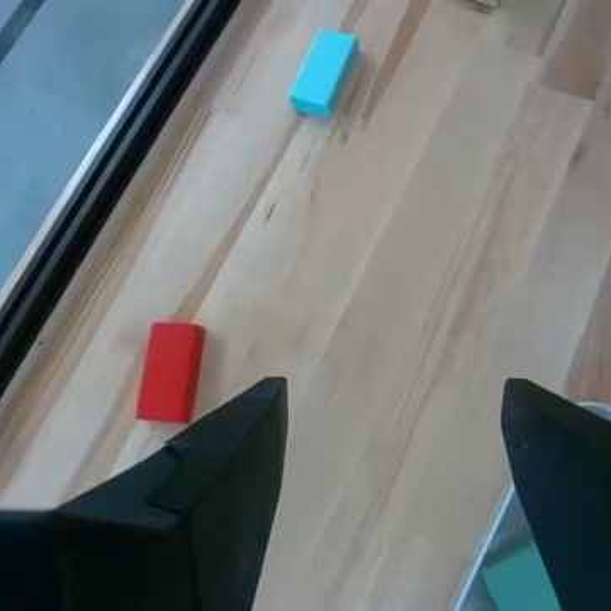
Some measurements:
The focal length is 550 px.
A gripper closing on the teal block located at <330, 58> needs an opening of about 31 millimeters.
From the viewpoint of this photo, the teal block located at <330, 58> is 383 millimeters away.
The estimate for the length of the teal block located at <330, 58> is 62 millimeters.
